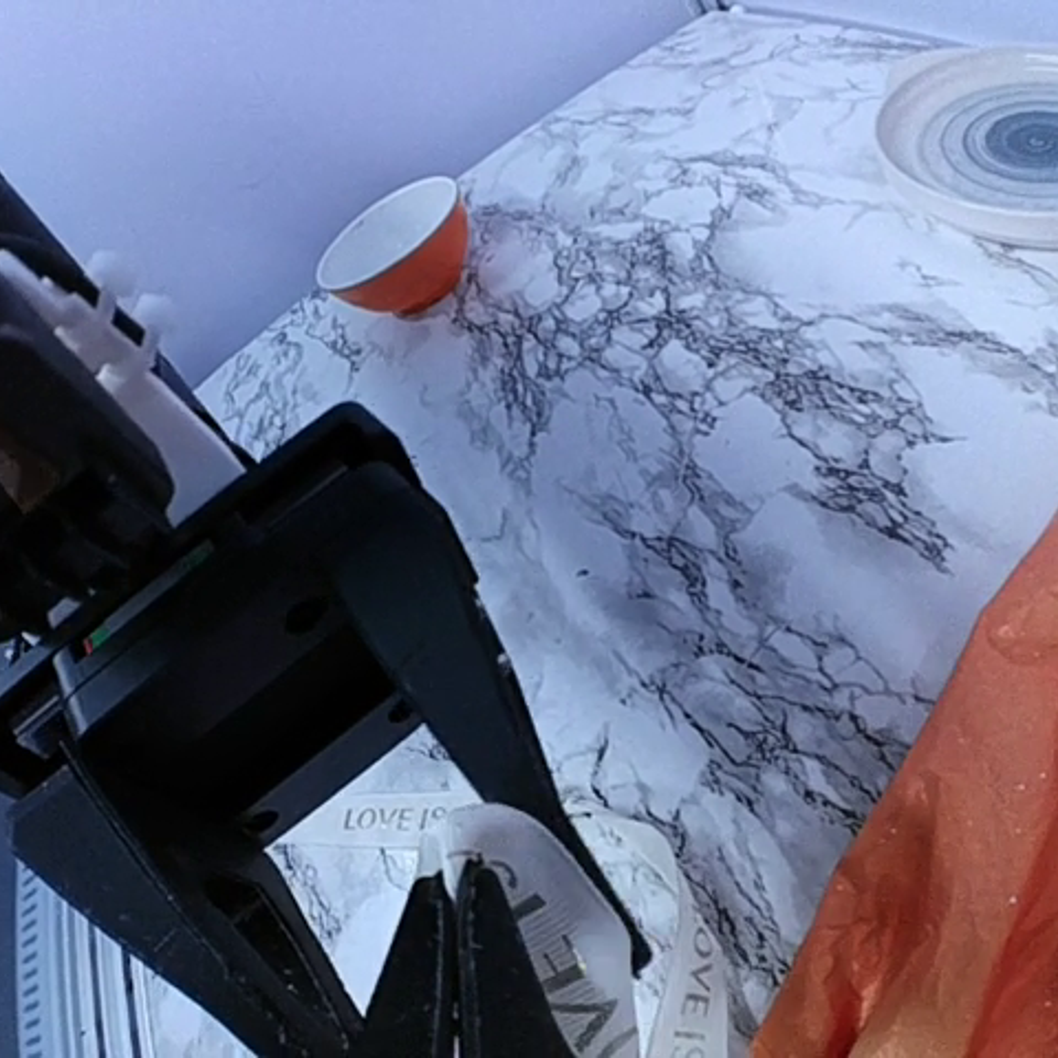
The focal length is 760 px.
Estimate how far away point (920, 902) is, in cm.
13.7
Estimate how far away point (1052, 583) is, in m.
0.15
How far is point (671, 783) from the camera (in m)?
0.24
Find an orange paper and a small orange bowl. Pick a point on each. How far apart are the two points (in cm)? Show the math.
Orange paper: pixel (995, 915), depth ~ 12.2 cm
Small orange bowl: pixel (415, 276), depth ~ 47.3 cm
Offset in the image plane ~ 28.3 cm
Depth offset = 47.3 - 12.2 = 35.1 cm
Total distance = sqrt(offset in the image plane**2 + depth offset**2) = sqrt(28.3**2 + 35.1**2) = 45.1 cm
